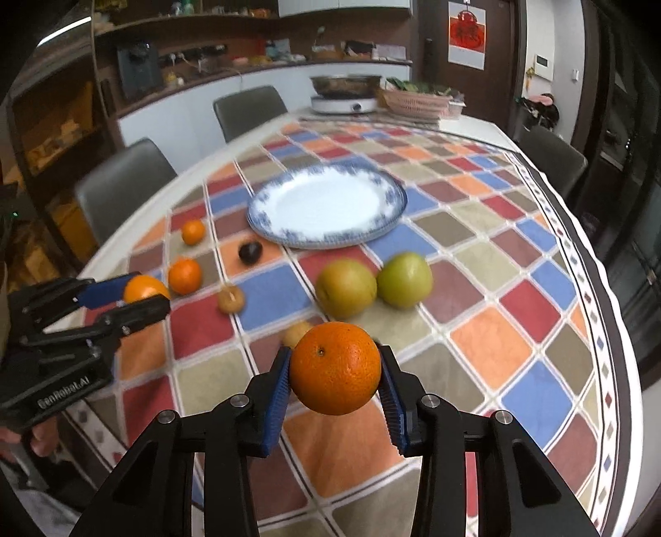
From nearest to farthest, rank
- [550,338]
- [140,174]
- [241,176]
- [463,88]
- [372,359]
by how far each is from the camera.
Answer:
1. [372,359]
2. [550,338]
3. [241,176]
4. [140,174]
5. [463,88]

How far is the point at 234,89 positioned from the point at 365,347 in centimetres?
157.1

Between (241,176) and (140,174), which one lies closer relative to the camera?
(241,176)

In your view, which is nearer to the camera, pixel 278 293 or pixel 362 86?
pixel 278 293

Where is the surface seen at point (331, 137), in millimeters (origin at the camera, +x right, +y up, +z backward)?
(-8, 368, -561)

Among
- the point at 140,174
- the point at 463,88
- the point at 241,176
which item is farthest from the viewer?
the point at 463,88

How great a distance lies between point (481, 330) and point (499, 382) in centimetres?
5.3

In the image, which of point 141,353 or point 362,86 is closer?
point 141,353

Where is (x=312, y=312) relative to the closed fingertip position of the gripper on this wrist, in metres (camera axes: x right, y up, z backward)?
(-0.021, 0.012, -0.098)

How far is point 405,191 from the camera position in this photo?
14.18 inches

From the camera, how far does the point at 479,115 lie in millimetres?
1667

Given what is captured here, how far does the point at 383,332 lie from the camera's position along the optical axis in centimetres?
21.0

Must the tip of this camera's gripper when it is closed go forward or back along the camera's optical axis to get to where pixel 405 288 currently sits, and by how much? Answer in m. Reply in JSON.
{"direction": "forward", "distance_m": 0.067}

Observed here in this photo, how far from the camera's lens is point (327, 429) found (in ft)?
0.523

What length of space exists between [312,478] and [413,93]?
0.860 m

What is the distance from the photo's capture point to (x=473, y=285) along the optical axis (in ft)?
0.779

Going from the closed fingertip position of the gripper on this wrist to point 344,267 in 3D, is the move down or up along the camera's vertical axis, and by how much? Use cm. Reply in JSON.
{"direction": "up", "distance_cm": 5.0}

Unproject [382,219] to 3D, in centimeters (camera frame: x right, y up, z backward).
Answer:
(5.7, 7.7, -29.3)

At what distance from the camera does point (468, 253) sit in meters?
0.269

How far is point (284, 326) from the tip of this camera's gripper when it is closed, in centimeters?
9.9

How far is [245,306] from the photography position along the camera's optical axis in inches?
9.20

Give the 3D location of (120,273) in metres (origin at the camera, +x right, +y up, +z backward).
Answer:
(-0.318, 0.017, -0.280)

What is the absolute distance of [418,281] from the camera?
0.195m

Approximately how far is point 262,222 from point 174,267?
121 millimetres

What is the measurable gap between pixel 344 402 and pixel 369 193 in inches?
12.45

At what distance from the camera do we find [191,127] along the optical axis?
0.900 meters

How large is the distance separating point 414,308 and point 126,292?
23.3cm
